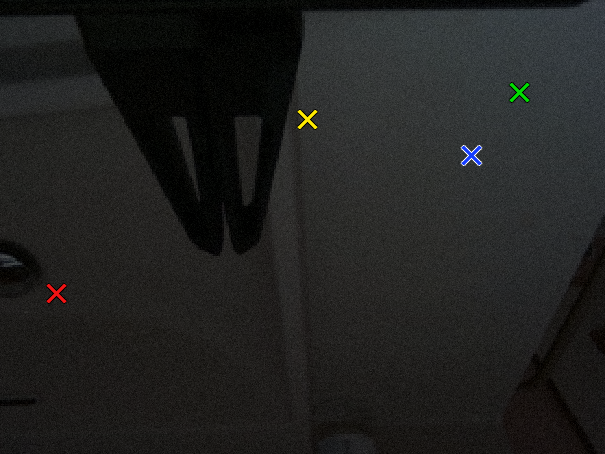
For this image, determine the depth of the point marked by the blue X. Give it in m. 0.298 metres
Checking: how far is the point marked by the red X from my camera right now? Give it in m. 0.407 metres
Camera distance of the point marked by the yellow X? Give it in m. 0.271 metres
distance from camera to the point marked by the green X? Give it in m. 0.272 metres
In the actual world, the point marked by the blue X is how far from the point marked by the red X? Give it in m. 0.408 metres
